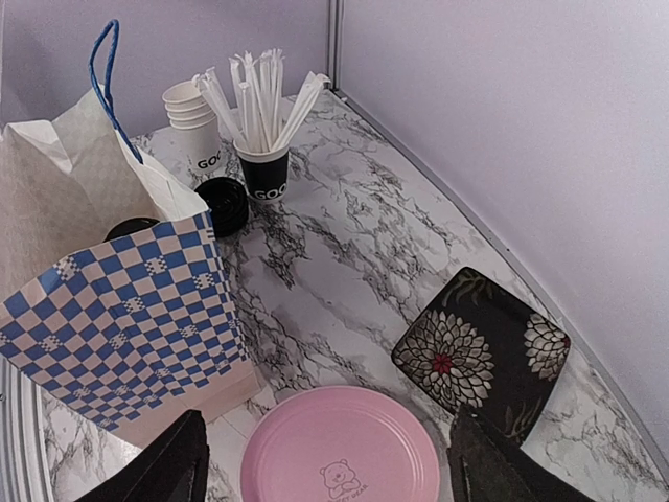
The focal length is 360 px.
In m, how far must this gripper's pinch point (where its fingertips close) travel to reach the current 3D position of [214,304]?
0.159

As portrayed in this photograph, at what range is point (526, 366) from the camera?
39.2 centimetres

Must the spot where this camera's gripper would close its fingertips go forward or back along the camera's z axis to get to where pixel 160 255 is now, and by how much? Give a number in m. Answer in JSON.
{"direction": "forward", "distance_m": 0.092}

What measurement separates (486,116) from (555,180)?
15.5cm

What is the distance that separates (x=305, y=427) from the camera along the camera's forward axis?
0.352m

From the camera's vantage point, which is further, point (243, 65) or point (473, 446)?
point (243, 65)

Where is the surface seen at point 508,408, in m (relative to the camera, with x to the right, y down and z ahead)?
(0.213, 0.186, 0.355)

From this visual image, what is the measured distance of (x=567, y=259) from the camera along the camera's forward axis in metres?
0.442

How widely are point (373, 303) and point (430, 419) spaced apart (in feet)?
0.550

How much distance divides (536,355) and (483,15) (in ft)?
1.607

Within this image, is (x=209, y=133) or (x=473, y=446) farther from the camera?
(x=209, y=133)

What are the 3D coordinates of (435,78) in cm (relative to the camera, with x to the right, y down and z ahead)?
(19.8, -30.6, 58.2)

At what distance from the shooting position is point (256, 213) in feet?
1.877

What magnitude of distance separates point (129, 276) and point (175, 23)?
723 mm

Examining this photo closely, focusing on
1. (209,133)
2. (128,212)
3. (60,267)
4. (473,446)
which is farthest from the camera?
(209,133)

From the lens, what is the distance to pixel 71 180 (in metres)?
0.323

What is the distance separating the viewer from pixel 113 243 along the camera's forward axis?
0.538 ft

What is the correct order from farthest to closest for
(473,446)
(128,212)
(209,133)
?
(209,133)
(128,212)
(473,446)

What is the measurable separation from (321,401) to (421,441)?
0.116m

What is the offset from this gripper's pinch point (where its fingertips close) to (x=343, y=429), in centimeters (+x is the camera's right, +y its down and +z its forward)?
(1.7, 14.0, 25.7)

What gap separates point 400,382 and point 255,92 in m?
0.430

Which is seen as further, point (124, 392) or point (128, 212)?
point (128, 212)

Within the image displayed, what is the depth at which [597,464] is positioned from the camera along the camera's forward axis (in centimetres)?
30.4

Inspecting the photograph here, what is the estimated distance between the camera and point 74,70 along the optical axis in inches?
23.34

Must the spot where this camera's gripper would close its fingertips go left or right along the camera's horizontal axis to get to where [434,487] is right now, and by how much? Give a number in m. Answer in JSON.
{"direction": "right", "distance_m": 0.108}

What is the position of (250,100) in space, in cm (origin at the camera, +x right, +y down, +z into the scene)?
(-10.7, -20.8, 47.4)

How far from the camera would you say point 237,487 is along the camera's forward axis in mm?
308
